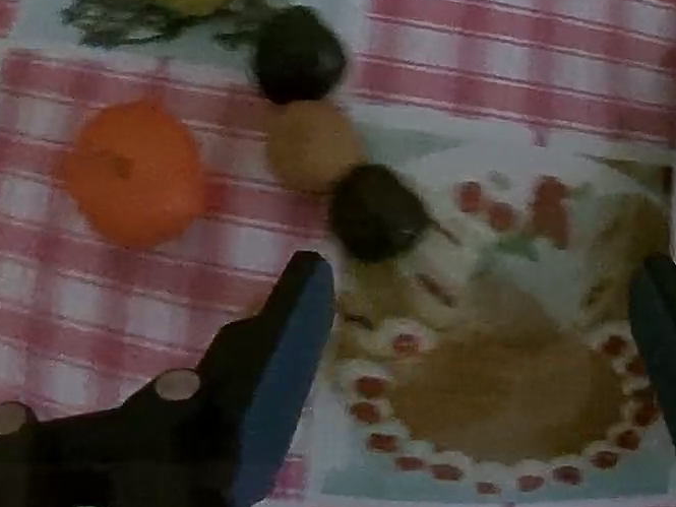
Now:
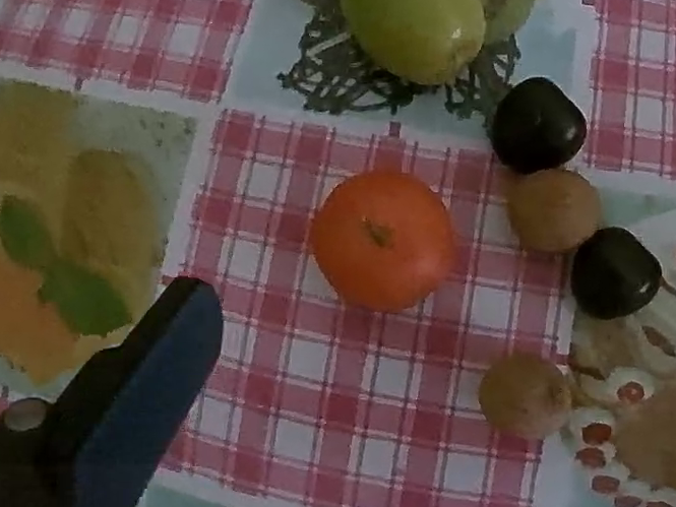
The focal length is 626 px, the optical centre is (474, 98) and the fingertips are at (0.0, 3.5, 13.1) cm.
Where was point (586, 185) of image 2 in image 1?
[344, 119]
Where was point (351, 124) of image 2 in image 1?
[123, 58]
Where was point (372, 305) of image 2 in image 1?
[127, 243]
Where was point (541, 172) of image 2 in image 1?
[297, 104]
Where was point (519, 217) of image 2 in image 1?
[274, 152]
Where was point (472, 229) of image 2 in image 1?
[229, 164]
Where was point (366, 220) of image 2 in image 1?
[109, 152]
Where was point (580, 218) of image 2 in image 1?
[332, 154]
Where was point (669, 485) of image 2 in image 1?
[455, 446]
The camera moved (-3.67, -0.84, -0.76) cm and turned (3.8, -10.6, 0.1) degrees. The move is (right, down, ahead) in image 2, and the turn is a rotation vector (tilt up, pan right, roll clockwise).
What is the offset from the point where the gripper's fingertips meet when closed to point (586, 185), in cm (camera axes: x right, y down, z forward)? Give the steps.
Match in image 1: (344, 119)
Lens distortion: small
Without the rotation = (344, 119) rotated by (-3.8, 10.6, -0.1) degrees = (461, 160)
Shift in x = 461 - 586 = -125 px
Pixels from centre = 461 - 474 = -13 px
Depth = (focal length × move right - pixels from centre × move ahead) / shift = (626 × (-3.67) - (-13) × (-0.76)) / (-125) = (-2297.42 - 9.88) / (-125) = -2307.3 / (-125) = 18.5 cm
Right of the camera = (x - centre x) × depth / focal length = (586 - 474) × 18.5 / 626 = 3.3 cm
Down from the camera = (y - centre y) × depth / focal length = (185 - 98) × 18.5 / 626 = 2.6 cm
From the fingertips = (right, down, depth) - fingertips = (3.3, 2.6, 18.5) - (0.0, 3.5, 13.1) = (3.3, -0.9, 5.4) cm
Is that point where the fingertips would close? no
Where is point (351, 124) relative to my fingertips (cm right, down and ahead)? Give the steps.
Match in image 1: (123, 58)
Lens distortion: too large to triangulate
Depth by eye ≈ 20.0 cm
Right of the camera = (x - centre x) × depth / focal length = (351 - 474) × 20.0 / 626 = -3.9 cm
Down from the camera = (y - centre y) × depth / focal length = (124 - 98) × 20.0 / 626 = 0.8 cm
From the fingertips = (right, down, depth) - fingertips = (-3.9, 0.8, 20.0) - (0.0, 3.5, 13.1) = (-3.9, -2.7, 6.9) cm
Is that point where the fingertips would close? no
